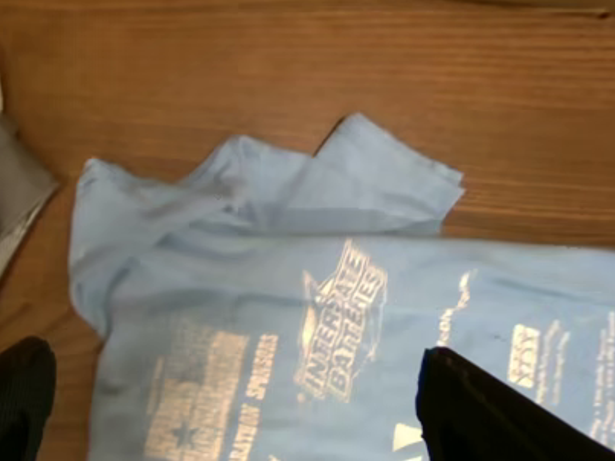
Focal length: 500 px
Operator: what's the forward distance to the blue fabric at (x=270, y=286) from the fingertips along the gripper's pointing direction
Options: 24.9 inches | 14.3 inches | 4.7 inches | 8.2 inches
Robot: 8.2 inches
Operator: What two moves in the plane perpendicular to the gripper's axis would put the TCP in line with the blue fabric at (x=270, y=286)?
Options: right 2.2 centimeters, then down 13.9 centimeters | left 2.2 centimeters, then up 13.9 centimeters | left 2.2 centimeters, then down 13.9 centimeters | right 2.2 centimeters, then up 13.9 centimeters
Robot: right 2.2 centimeters, then down 13.9 centimeters
